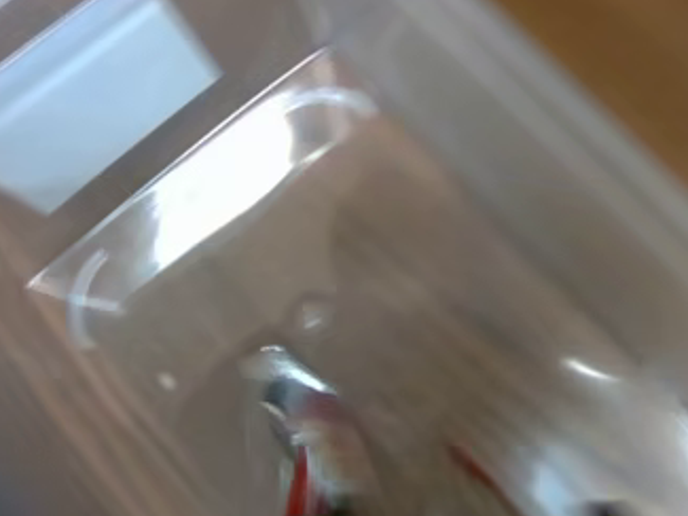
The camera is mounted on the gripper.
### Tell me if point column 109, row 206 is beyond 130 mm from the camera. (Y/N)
Y

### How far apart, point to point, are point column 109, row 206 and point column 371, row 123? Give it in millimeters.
111 mm or so.

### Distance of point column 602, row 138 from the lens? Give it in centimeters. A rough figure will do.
Somewhere near 27 cm.

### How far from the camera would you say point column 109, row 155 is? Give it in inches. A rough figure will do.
About 12 in from the camera.

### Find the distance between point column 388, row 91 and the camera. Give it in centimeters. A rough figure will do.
Approximately 30 cm.

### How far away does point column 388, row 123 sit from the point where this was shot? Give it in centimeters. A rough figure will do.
Depth: 29 cm.

